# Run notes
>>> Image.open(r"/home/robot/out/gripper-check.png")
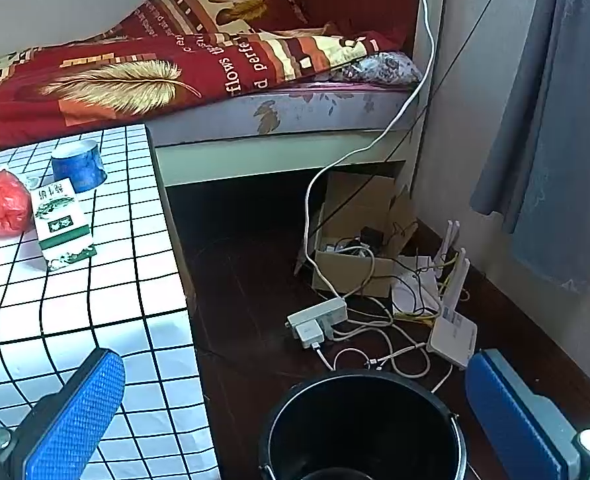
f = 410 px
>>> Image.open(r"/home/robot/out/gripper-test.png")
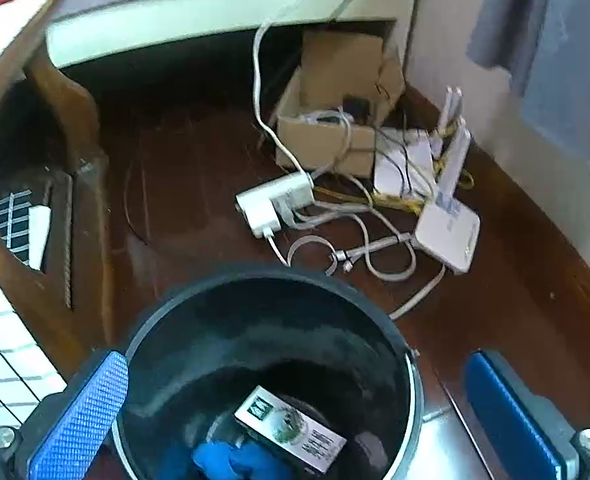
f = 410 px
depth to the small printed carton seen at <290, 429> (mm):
447
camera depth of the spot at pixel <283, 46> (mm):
944
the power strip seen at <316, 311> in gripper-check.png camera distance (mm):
876
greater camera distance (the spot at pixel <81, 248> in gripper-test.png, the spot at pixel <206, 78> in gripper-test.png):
spot at pixel <206, 78> in gripper-test.png
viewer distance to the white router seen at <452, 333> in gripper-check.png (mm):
849
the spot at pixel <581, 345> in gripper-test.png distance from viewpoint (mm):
554
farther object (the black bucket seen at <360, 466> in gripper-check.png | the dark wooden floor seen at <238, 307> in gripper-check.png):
dark wooden floor
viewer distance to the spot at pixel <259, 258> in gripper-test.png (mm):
679
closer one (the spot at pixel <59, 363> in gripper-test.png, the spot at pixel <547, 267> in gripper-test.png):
spot at pixel <59, 363> in gripper-test.png
